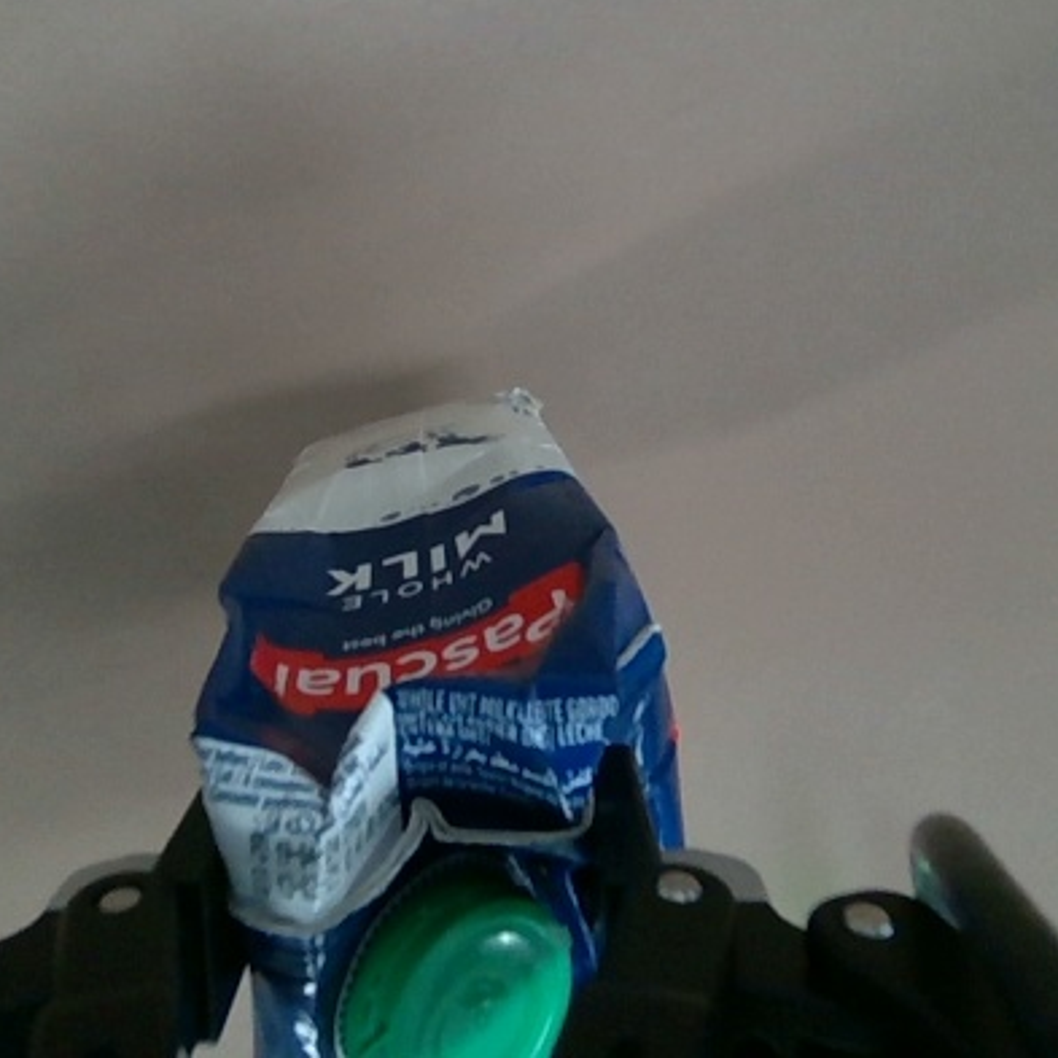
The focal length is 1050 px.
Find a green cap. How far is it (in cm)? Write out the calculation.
Location: (461, 986)
Opposite edges: (359, 963), (569, 963)
Span in the image = 569 - 359 = 210 px
Physical span ≈ 2.7 cm
Depth = focal length * physical span / span in the image = 1050 * 2.7 / 210 = 13.5 cm
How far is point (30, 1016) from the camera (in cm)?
10.1
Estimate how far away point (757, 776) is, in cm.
49.9
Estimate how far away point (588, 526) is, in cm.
17.0
